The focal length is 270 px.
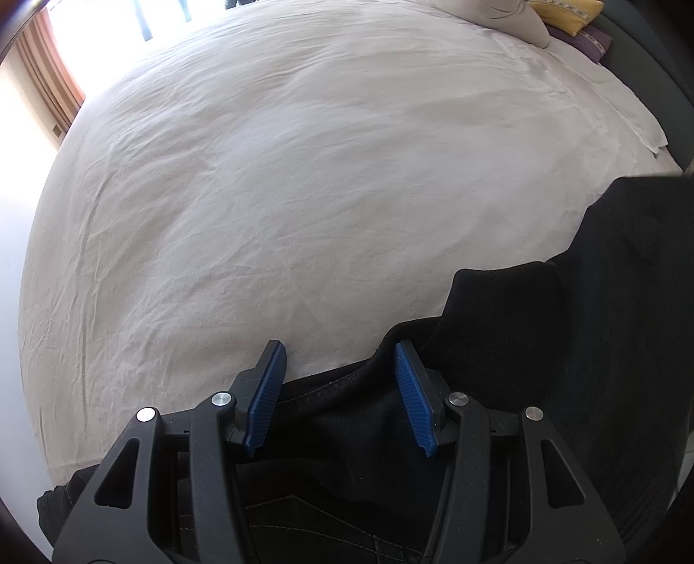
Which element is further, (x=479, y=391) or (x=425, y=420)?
(x=479, y=391)

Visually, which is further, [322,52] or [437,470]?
[322,52]

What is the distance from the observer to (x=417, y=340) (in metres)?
0.108

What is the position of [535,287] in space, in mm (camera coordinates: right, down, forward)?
(102, 3, 113)

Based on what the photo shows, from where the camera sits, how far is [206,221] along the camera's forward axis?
5.09 inches

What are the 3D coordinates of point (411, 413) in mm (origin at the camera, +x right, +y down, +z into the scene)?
(24, 45, 82)

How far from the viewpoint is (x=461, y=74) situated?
0.703ft

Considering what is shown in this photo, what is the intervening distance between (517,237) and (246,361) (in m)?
0.156

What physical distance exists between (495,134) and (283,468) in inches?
10.22

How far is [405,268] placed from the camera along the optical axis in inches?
4.76

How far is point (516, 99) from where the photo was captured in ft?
0.672

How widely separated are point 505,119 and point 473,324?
0.207 metres

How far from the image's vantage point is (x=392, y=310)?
11.4 centimetres

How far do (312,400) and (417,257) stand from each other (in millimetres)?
79

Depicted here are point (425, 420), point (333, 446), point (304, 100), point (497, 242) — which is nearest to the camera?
point (425, 420)

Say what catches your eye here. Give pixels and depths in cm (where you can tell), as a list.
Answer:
- yellow cushion (564, 12)
- white bed (303, 174): 14.2 cm

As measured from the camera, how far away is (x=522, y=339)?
0.340ft

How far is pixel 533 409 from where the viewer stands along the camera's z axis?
6.1cm
